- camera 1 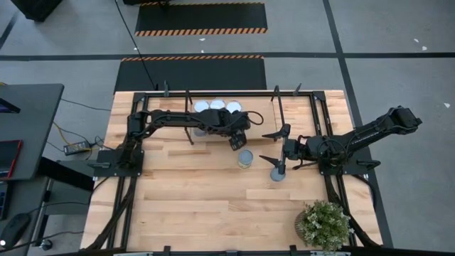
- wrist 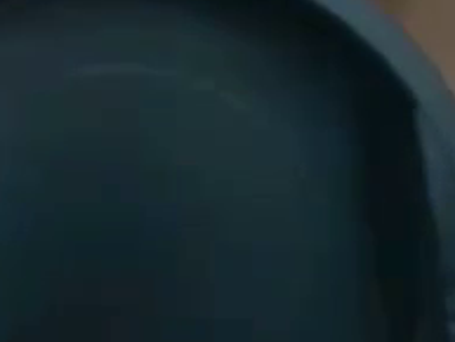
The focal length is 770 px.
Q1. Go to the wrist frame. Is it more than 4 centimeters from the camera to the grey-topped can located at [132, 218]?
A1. Yes.

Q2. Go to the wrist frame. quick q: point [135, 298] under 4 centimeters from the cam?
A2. No.

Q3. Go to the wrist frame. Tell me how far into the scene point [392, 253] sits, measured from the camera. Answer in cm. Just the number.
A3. 7.8

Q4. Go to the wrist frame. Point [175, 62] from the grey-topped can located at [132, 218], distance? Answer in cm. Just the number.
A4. 1.6

